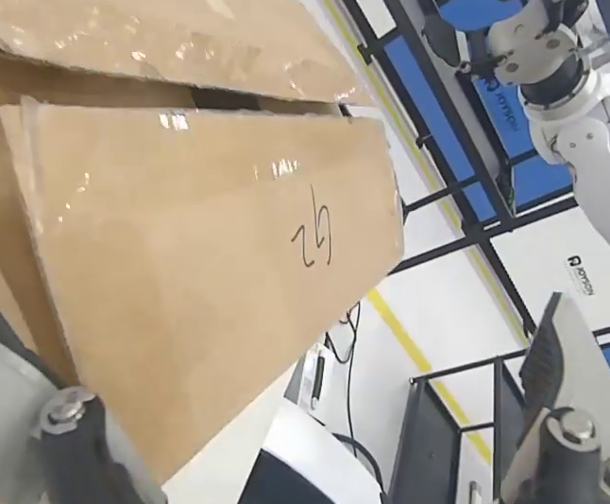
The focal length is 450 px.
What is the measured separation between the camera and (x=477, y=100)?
3.903ft

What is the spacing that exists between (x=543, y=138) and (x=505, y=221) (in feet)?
1.601

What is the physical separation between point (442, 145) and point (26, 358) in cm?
315.7

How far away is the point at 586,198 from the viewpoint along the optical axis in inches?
20.34

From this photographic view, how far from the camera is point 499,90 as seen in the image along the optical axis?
2.667 m

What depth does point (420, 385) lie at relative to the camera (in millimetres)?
1856

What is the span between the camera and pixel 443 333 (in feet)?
7.733

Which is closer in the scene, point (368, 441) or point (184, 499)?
point (184, 499)

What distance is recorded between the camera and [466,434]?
2.040m

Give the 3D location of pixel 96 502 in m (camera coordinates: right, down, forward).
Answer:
(-0.032, 0.038, 0.068)

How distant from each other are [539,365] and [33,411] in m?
0.108

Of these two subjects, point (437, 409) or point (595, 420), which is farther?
point (437, 409)

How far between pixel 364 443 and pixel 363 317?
49.8cm

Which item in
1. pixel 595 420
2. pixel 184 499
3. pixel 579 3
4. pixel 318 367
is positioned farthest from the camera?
pixel 318 367

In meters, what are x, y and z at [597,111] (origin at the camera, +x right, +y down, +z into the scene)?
(0.314, -0.152, 0.469)

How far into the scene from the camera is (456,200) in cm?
320.8

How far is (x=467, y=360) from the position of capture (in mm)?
2480

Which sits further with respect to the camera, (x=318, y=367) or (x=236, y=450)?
(x=318, y=367)

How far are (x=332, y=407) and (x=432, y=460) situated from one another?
1.845 feet

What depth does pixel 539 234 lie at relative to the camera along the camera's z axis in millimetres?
3148

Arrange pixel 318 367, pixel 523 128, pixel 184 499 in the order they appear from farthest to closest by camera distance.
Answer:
pixel 523 128 > pixel 318 367 > pixel 184 499

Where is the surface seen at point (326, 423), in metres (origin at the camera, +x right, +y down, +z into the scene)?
(0.066, 0.539, 1.397)

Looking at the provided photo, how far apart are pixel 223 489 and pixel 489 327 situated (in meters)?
2.867
